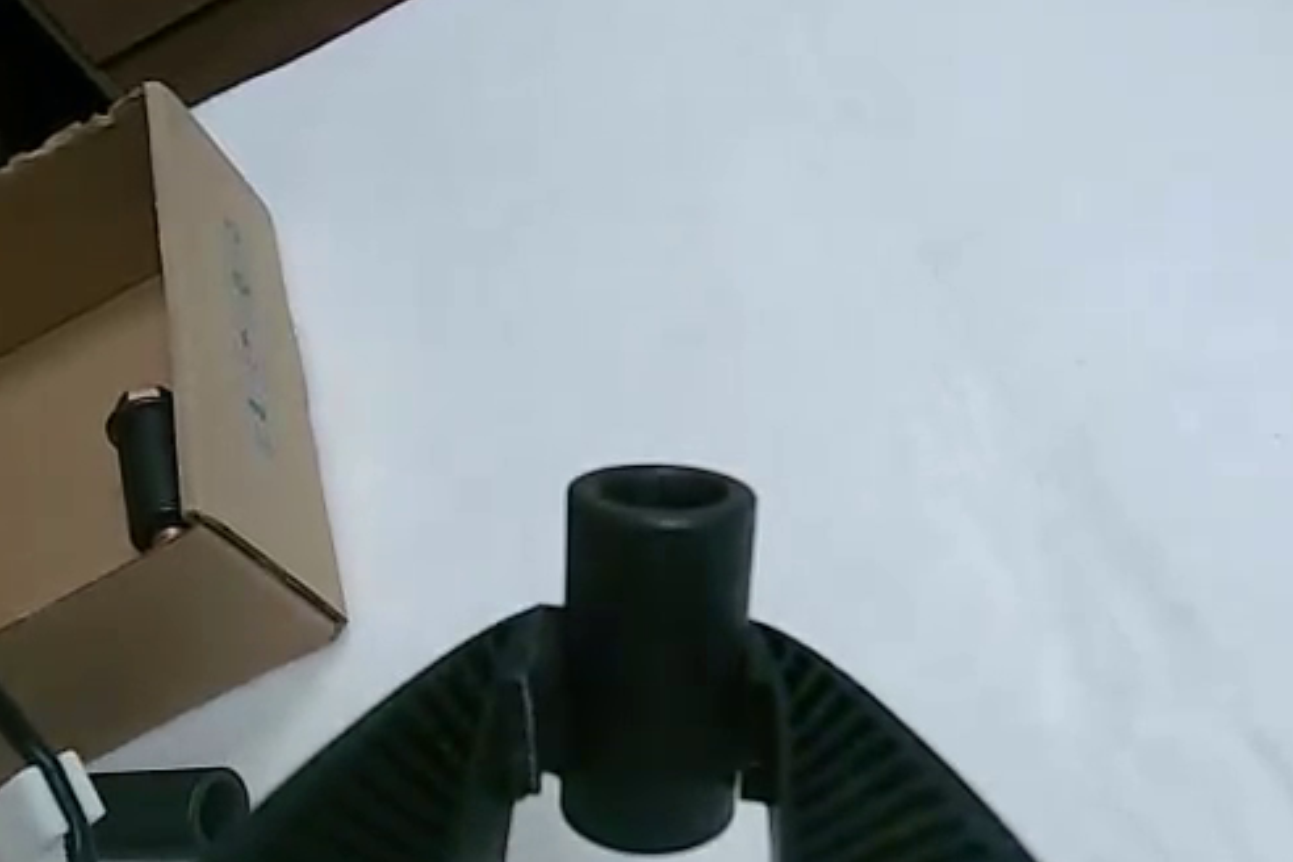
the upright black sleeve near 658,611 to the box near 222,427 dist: 17 cm
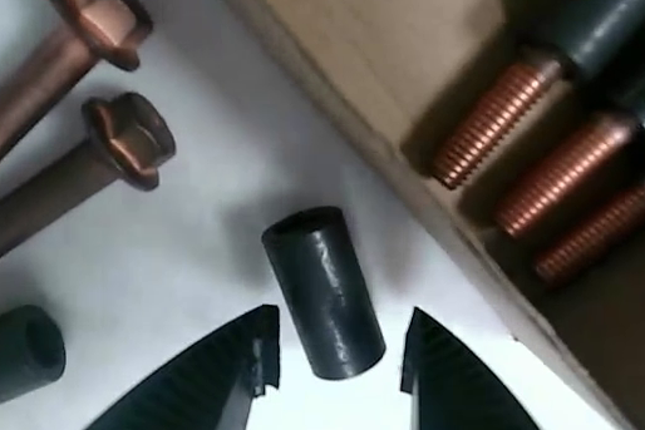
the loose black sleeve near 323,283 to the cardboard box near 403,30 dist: 5 cm
